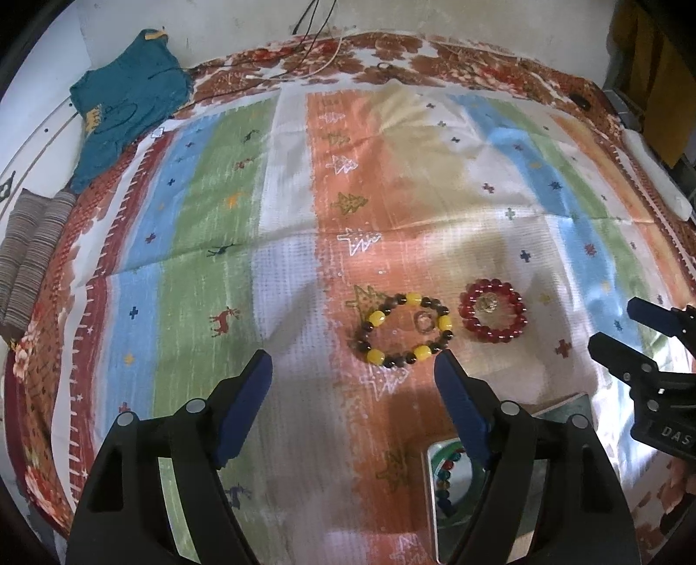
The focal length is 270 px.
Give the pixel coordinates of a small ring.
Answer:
(424, 323)

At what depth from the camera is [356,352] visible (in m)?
0.22

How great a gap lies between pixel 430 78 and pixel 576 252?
1.787 ft

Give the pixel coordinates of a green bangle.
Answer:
[478, 478]

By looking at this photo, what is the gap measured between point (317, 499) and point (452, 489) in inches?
4.24

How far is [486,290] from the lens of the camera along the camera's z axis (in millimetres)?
245

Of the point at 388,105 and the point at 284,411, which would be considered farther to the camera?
the point at 388,105

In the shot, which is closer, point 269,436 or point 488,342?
point 269,436

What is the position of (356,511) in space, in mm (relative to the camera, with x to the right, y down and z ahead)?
(3, 172, 151)

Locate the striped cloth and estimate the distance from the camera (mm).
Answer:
[209,270], 248 mm

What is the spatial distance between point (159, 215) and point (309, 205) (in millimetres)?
226

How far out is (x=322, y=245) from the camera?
0.26 metres

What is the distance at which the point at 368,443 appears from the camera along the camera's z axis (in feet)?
0.59

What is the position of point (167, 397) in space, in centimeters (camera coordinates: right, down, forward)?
(-17.4, 10.5, 19.1)

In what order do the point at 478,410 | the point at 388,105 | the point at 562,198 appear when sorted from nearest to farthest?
the point at 478,410
the point at 562,198
the point at 388,105

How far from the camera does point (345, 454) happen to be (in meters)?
0.17

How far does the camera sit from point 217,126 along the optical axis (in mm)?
400

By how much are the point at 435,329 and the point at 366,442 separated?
0.12m

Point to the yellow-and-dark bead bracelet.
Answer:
[404, 330]

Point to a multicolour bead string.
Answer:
[443, 478]

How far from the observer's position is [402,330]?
0.23 m

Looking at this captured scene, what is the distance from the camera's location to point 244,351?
215 mm
